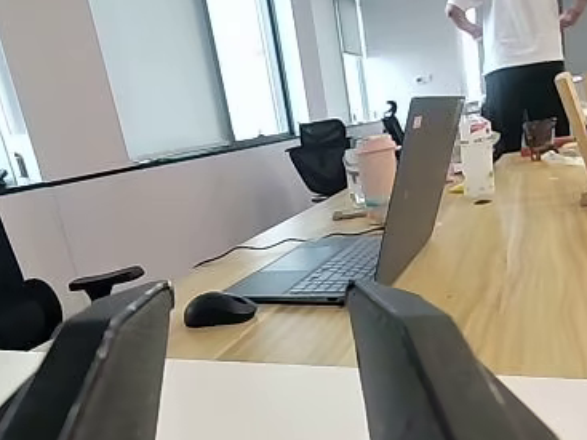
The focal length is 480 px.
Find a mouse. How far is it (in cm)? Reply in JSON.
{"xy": [213, 309], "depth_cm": 61.3}
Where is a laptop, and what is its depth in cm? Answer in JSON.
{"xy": [315, 274], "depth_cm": 72.1}
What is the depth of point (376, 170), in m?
0.995
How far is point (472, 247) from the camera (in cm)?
71.1
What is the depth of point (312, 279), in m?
0.696
